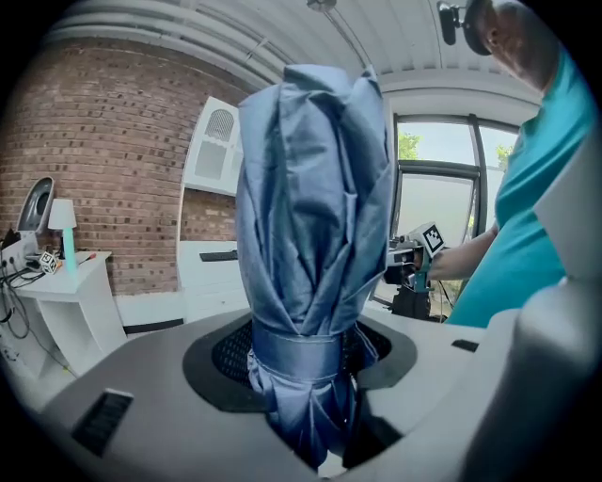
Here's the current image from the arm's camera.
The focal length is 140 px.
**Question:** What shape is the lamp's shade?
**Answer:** A tapered cylinder, narrower at the top

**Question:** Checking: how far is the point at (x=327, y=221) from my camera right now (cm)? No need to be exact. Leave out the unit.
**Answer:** 7

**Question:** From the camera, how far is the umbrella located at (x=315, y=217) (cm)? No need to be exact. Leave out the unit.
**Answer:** 7

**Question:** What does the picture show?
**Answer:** A bundled blue fabric item, which looks like a folded umbrella, stands in front of the camera in a room with a brick wall, white furniture and a person in a teal shirt.

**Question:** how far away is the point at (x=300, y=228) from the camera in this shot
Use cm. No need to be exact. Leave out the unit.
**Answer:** 7

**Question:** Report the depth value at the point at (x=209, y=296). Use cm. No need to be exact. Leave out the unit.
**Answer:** 64

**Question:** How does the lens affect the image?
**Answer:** The wide fisheye lens bends straight lines and leaves the corners dark.

